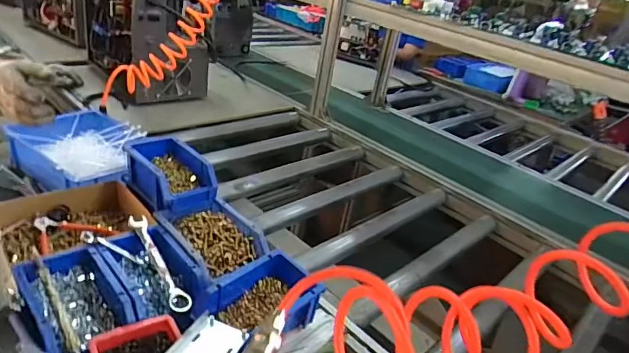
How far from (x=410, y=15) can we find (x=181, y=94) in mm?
743

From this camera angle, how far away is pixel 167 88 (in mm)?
1387

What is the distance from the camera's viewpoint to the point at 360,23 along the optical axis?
7.717 feet

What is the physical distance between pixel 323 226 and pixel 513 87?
1222 mm

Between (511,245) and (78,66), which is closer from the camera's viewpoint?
(511,245)

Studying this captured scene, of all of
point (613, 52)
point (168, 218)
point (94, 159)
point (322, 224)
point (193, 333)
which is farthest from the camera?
point (322, 224)

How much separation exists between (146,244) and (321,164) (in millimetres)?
672

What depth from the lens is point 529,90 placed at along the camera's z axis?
221.2cm

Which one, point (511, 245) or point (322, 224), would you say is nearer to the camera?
point (511, 245)

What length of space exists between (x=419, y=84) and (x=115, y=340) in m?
2.206

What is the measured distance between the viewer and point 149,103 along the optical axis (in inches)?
54.27

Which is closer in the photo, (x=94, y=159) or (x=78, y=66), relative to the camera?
(x=94, y=159)

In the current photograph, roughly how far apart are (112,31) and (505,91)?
6.081 ft

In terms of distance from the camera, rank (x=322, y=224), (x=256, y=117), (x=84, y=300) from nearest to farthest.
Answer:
(x=84, y=300), (x=256, y=117), (x=322, y=224)

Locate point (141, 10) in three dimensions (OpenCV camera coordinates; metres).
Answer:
(-0.485, -0.465, 1.244)

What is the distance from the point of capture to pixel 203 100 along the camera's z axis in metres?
1.481

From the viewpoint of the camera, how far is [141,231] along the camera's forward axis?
68.2cm

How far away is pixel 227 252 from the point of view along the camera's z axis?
69.7 cm

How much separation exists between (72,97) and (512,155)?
153.2 cm

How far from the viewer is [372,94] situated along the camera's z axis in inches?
72.14

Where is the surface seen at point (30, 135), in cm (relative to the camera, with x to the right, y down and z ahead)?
(-59.9, -8.7, 93.4)

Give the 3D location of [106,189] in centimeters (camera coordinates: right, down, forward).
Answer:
(-38.2, 2.3, 81.3)

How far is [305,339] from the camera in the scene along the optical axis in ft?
1.978
